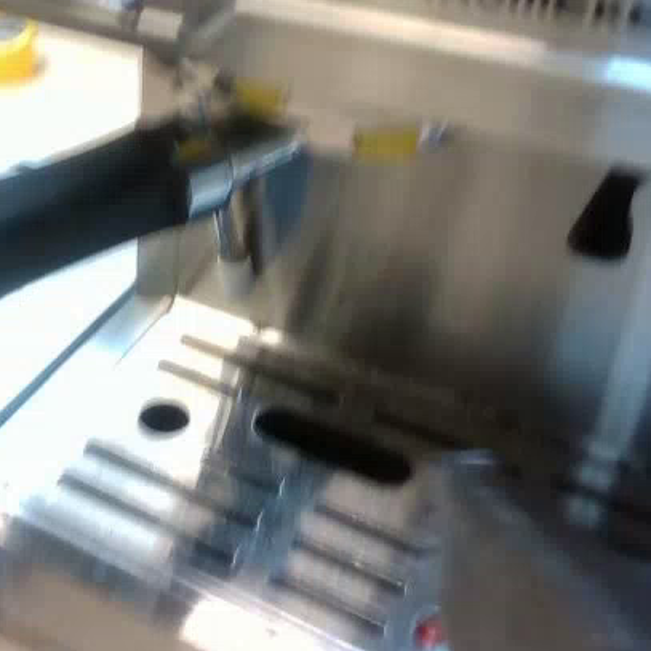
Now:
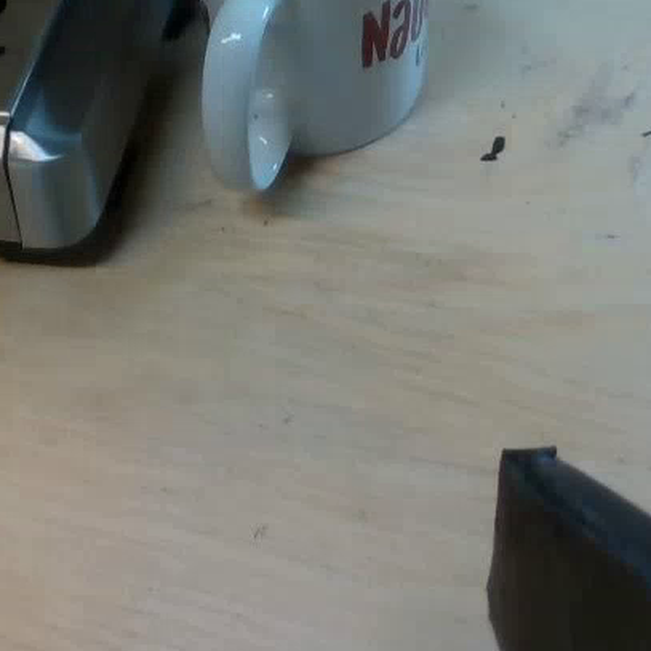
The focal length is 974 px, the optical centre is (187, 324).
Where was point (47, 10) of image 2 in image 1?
out of view
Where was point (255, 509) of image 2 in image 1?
out of view
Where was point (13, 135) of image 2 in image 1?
out of view
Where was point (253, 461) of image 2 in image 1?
out of view
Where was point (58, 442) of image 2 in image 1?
out of view
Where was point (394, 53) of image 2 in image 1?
out of view
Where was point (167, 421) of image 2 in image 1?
out of view
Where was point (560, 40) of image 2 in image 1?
out of view
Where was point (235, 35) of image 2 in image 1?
out of view
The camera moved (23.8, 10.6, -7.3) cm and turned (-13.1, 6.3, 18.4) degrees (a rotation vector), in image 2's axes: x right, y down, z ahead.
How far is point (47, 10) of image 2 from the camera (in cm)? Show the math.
In image 1: out of view, so can't triangulate
Depth by eye ≈ 34.8 cm
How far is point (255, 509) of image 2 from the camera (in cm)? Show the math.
In image 1: out of view, so can't triangulate
Depth by eye ≈ 29.2 cm
